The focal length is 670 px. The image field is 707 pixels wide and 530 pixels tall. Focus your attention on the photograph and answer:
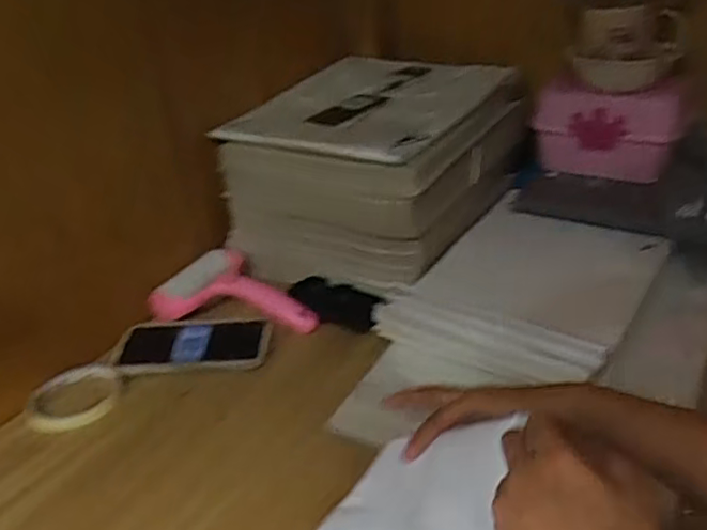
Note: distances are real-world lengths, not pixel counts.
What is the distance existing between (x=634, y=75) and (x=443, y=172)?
26.6 cm

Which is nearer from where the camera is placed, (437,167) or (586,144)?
(437,167)

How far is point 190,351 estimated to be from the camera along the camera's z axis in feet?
2.357

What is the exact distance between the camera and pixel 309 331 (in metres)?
0.732

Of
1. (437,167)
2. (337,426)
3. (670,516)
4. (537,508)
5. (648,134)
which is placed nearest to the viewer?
(537,508)

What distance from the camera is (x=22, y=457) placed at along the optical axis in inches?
23.83

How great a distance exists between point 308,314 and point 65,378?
0.261 meters

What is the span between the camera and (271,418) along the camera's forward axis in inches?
24.74

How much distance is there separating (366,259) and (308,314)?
0.090 metres

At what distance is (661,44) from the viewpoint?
32.13 inches

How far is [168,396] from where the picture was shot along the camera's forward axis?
0.657 metres

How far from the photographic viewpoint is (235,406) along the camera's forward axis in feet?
2.105

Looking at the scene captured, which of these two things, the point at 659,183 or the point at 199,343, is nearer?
the point at 199,343

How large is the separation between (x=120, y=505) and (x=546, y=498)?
385 mm

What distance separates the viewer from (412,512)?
47.9cm

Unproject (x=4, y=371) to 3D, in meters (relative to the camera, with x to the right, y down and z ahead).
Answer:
(-0.351, 0.107, 0.670)

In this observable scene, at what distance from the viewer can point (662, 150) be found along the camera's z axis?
782 millimetres

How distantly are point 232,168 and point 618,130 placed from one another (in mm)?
466

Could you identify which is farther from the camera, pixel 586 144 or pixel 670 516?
pixel 586 144

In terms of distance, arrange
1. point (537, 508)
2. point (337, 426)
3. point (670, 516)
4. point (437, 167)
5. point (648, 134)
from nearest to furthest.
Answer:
point (537, 508) → point (670, 516) → point (337, 426) → point (437, 167) → point (648, 134)

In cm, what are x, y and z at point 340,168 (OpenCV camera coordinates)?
(-1.4, -10.3, 71.4)

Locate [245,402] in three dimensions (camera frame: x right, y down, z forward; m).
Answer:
(-0.105, 0.133, 0.646)

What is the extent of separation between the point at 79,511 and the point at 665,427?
45.8 centimetres
